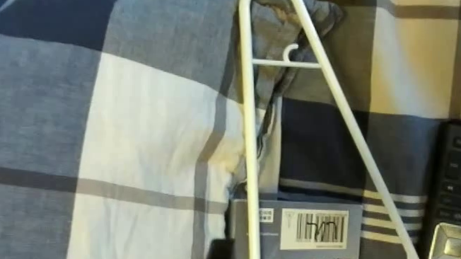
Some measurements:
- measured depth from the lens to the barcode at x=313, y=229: 37 centimeters.
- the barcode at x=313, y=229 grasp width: 3 centimeters.
